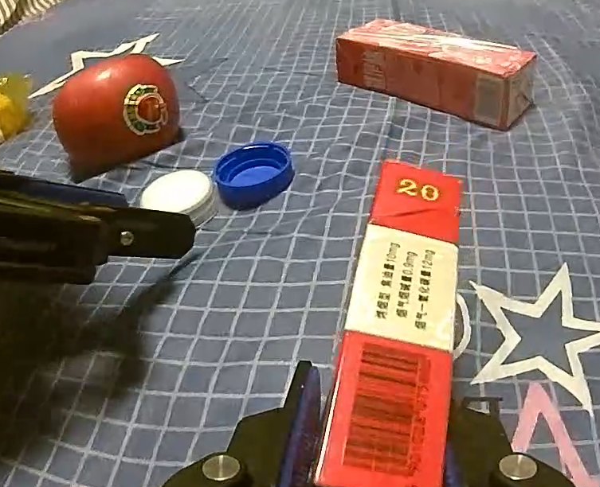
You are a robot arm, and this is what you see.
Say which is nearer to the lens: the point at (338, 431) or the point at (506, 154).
point at (338, 431)
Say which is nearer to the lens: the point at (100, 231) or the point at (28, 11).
point at (100, 231)
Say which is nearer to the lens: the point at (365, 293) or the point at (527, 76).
point at (365, 293)
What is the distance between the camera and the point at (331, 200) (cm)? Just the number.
21.7
